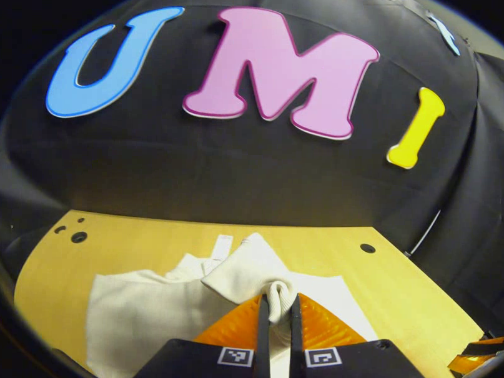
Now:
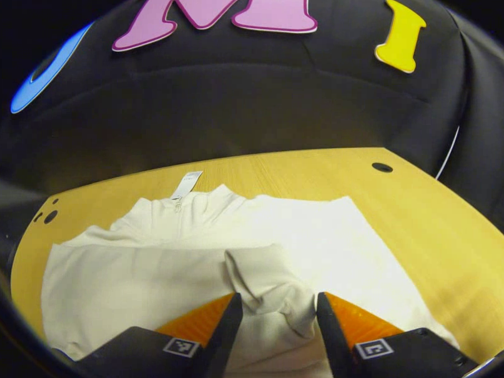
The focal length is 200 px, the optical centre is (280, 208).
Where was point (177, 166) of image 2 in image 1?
[209, 224]
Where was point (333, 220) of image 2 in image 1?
[329, 291]
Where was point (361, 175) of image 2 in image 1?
[351, 254]
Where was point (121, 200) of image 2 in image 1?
[163, 246]
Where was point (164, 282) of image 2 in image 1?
hidden
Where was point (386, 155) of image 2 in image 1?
[373, 235]
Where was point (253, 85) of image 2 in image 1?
[289, 178]
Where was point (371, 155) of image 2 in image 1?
[361, 236]
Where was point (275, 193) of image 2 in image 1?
[291, 266]
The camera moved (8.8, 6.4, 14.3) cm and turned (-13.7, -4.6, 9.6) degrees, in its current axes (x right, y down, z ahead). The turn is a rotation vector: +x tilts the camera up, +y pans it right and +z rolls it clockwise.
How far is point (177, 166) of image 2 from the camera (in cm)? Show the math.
Same point in image 1: (209, 224)
Lens distortion: too large to triangulate
Estimated depth: about 43.0 cm
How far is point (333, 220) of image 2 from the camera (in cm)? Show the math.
Same point in image 1: (329, 291)
Lens distortion: too large to triangulate
Estimated depth: about 26.1 cm
